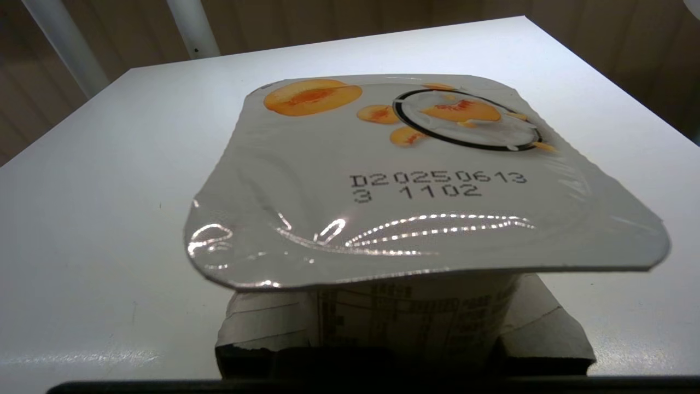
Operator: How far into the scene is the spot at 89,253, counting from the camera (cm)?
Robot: approximately 30.3 cm
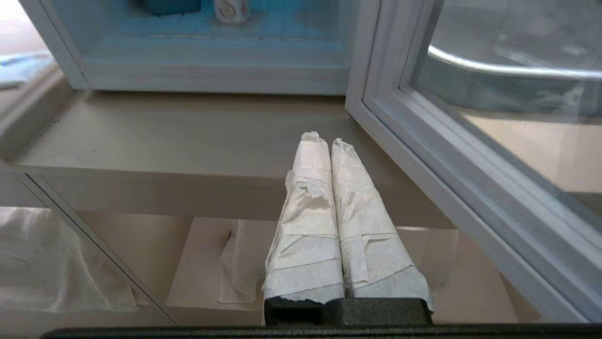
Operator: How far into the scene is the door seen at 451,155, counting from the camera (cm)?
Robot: approximately 25.4 cm
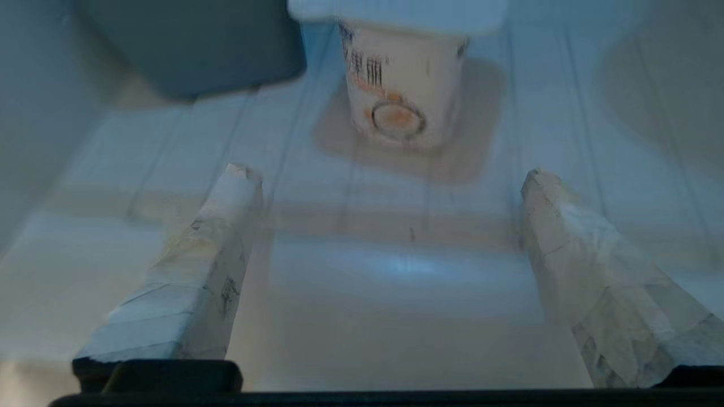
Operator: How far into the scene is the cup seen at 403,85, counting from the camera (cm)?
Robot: approximately 12.9 cm
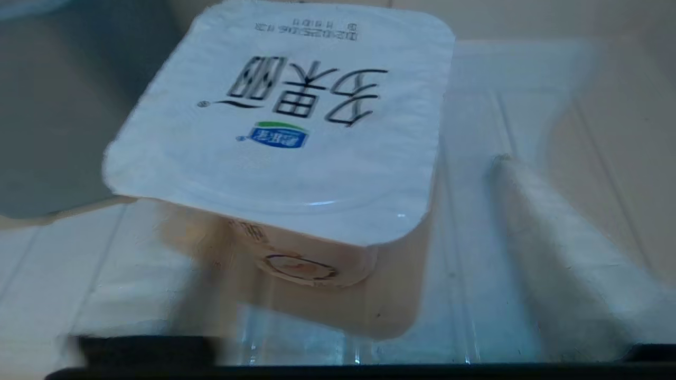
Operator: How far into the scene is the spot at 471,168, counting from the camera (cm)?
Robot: approximately 13.4 cm
